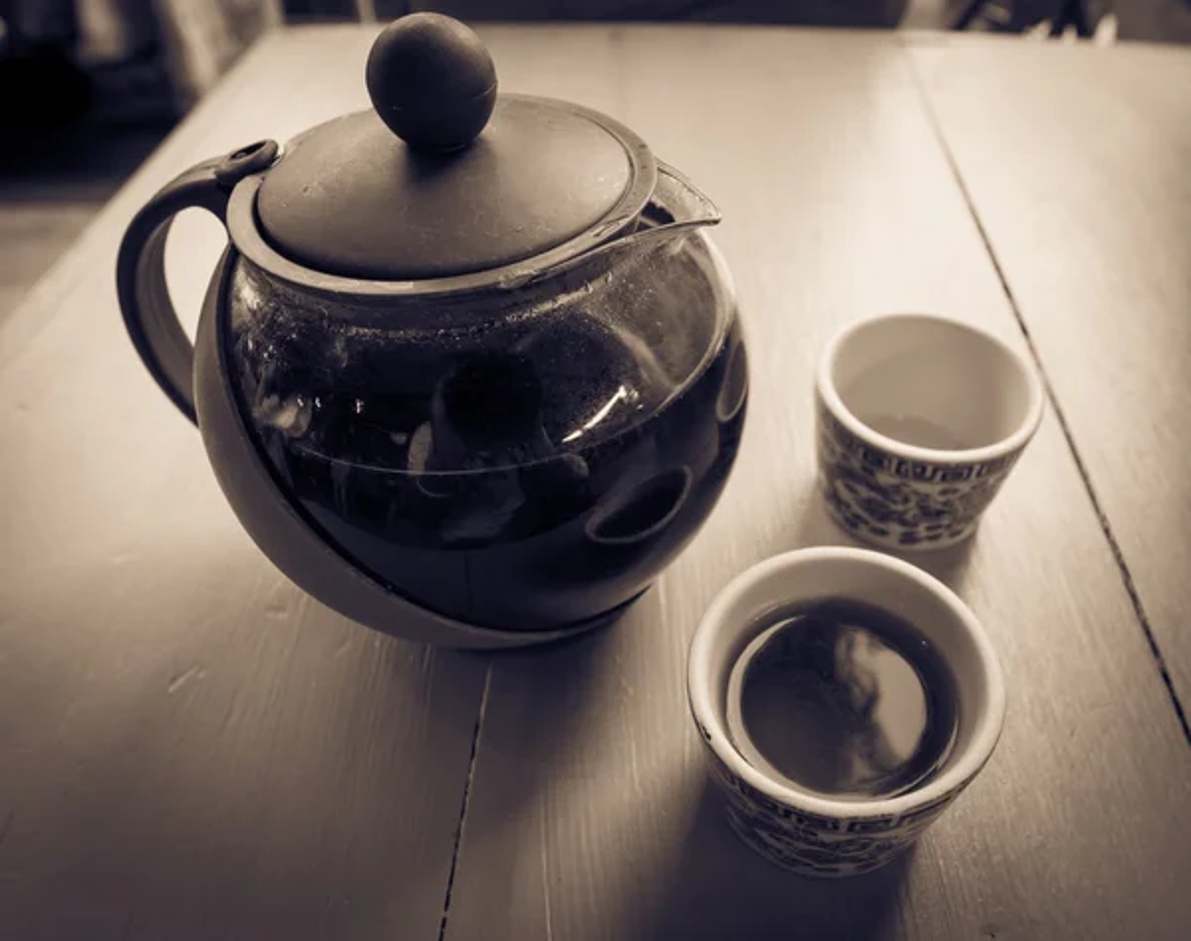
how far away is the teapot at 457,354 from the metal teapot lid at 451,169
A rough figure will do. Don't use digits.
Forty-five millimetres
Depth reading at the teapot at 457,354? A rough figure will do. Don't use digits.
Three hundred twenty-two millimetres
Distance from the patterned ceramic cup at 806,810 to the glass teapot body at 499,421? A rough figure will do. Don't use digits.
One hundred fourteen millimetres
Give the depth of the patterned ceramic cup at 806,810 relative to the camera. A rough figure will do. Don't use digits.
Three hundred ten millimetres
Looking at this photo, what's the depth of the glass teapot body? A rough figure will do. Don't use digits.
Three hundred twenty-three millimetres
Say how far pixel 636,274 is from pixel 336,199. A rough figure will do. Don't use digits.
Seventy-six millimetres
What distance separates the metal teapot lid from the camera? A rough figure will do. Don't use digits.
Three hundred twenty-six millimetres
